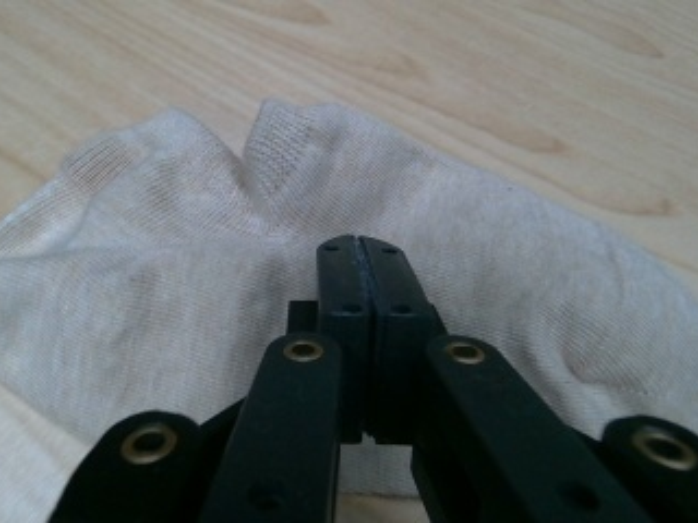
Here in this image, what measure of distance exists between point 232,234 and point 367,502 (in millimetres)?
58

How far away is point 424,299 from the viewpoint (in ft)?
0.25

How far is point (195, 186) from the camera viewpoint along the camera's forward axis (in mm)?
101

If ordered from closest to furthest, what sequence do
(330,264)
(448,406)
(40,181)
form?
(448,406), (330,264), (40,181)

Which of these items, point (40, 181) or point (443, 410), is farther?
point (40, 181)

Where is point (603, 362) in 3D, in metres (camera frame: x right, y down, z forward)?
(0.049, 0.020, 0.095)

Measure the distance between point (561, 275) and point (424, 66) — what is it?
0.275 ft

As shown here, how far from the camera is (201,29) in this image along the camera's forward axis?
0.15 meters

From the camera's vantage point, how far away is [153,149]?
104 mm

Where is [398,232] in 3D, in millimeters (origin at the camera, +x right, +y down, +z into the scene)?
(10, -6, 103)

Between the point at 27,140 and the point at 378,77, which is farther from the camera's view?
the point at 378,77

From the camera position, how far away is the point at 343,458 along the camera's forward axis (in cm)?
8.7

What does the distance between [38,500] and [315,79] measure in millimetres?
127

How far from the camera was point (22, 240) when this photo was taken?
11.1 cm

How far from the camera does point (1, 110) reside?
0.417ft

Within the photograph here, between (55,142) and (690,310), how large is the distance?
6.27 inches

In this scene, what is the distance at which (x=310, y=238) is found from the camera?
101 mm

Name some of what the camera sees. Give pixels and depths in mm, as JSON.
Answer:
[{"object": "knit cloth", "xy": [184, 286], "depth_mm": 91}]
